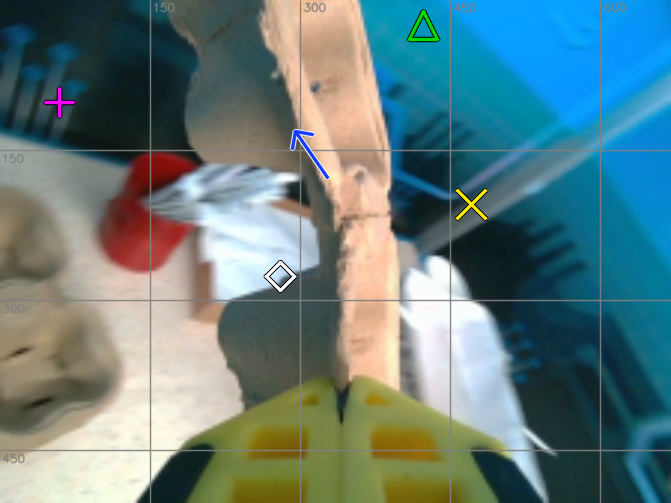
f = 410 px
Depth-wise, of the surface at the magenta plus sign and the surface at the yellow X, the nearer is the surface at the magenta plus sign.
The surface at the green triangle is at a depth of 50.8 cm.
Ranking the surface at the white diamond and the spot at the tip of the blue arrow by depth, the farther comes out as the surface at the white diamond.
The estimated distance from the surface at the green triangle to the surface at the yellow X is 50.0 cm.
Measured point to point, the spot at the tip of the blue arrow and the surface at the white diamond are 50.2 cm apart.
